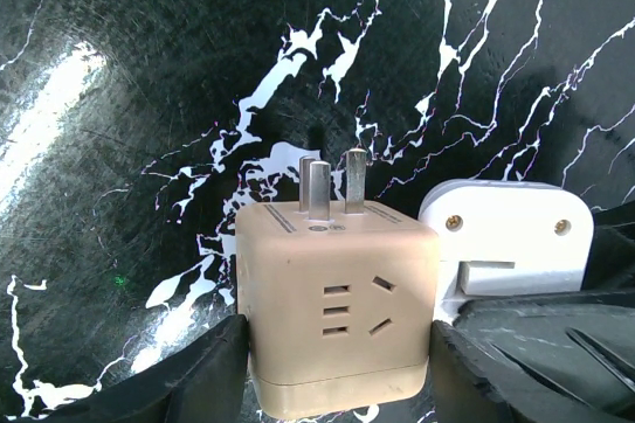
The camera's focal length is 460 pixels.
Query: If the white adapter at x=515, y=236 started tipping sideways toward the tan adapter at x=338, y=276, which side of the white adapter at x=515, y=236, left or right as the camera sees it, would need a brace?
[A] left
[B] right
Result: A
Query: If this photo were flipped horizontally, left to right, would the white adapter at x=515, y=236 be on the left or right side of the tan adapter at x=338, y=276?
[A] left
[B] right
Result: A
